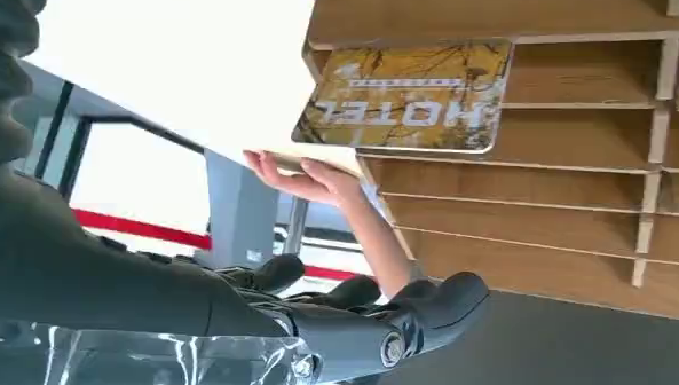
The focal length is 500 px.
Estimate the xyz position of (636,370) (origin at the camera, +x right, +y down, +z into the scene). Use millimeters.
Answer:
(169, 101, 276)

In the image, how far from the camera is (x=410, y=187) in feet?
0.674

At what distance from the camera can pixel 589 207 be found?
17.2 cm

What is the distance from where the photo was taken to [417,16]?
0.454ft

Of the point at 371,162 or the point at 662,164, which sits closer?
the point at 662,164

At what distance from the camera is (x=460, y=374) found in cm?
30.8

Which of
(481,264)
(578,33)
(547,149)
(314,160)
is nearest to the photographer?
(578,33)

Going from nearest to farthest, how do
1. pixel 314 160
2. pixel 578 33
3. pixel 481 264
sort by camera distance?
pixel 578 33
pixel 481 264
pixel 314 160

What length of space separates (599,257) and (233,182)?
1347 millimetres

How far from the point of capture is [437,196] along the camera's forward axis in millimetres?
199

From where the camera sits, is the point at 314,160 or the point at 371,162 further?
the point at 314,160

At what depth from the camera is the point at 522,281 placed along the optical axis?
22.2cm

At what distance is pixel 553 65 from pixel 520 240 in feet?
0.271

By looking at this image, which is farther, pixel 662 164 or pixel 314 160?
pixel 314 160

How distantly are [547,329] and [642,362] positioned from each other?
0.053 m

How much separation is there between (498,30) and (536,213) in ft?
0.320

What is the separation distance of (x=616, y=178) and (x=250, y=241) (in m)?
1.397

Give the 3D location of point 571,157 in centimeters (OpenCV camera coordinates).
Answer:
(7.6, -1.1, 15.6)

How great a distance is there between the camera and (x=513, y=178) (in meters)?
0.186

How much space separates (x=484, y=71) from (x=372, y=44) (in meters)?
0.036

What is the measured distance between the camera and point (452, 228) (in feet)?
0.703

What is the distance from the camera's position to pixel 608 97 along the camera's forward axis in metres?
0.133

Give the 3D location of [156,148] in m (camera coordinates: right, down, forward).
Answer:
(-1.284, -0.313, 3.534)
